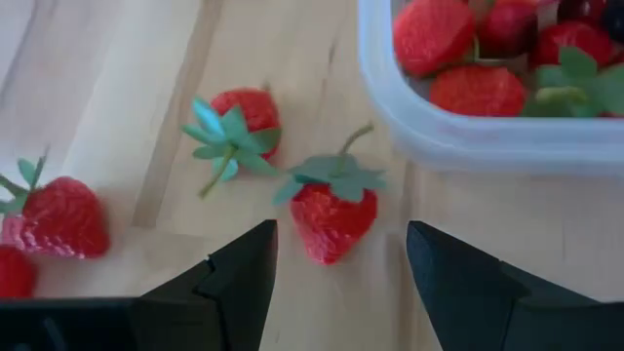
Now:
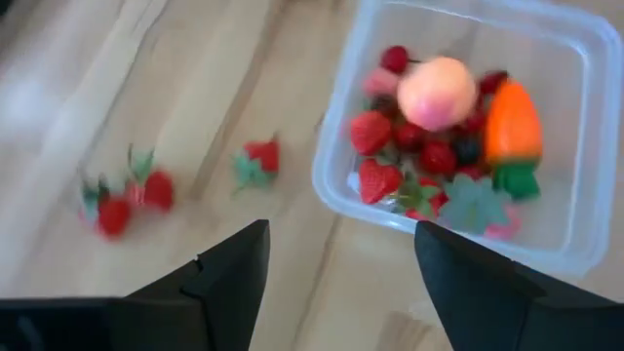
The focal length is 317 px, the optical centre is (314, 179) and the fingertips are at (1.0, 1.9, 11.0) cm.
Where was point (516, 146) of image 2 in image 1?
out of view
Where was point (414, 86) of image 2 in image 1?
out of view
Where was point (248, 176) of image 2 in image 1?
[225, 153]
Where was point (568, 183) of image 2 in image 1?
out of view
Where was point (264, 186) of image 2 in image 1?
[259, 168]
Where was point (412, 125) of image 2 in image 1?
[507, 2]
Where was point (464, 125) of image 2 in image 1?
out of view
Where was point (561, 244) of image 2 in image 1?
out of view
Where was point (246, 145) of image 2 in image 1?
[215, 99]
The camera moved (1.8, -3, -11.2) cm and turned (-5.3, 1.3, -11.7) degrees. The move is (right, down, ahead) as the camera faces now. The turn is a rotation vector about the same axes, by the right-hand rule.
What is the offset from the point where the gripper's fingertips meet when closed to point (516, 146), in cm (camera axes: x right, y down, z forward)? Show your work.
Same point in image 1: out of view, so can't triangulate
Depth ≈ 21.2 cm
Right of the camera = (x - centre x) * depth / focal length = (516 - 314) * 21.2 / 317 = 13.5 cm
Down from the camera = (y - centre y) * depth / focal length = (146 - 179) * 21.2 / 317 = -2.2 cm
From the fingertips = (right, down, depth) - fingertips = (13.5, -2.2, 21.2) - (1.0, 1.9, 11.0) = (12.5, -4.1, 10.2) cm
Between the fingers? no
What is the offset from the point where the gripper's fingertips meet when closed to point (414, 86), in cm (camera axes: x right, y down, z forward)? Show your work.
Same point in image 1: out of view, so can't triangulate
Depth ≈ 22.4 cm
Right of the camera = (x - centre x) * depth / focal length = (414 - 314) * 22.4 / 317 = 7.1 cm
Down from the camera = (y - centre y) * depth / focal length = (86 - 179) * 22.4 / 317 = -6.6 cm
From the fingertips = (right, down, depth) - fingertips = (7.1, -6.6, 22.4) - (1.0, 1.9, 11.0) = (6.1, -8.5, 11.4) cm
Between the fingers? no
